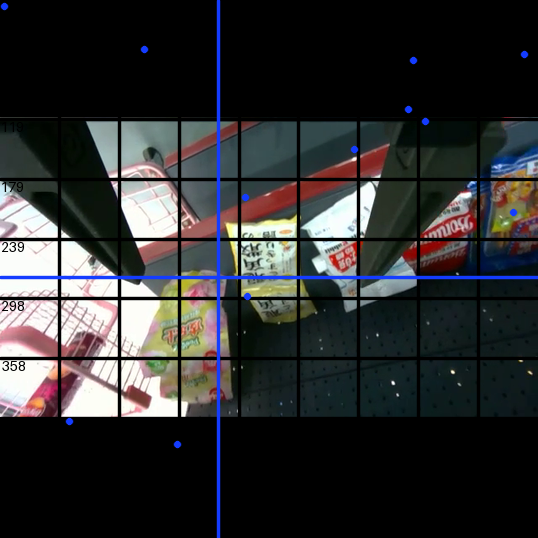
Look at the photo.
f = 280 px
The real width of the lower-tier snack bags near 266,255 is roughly one hundred twenty-two millimetres.
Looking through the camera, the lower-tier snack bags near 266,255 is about five hundred twenty-two millimetres away.
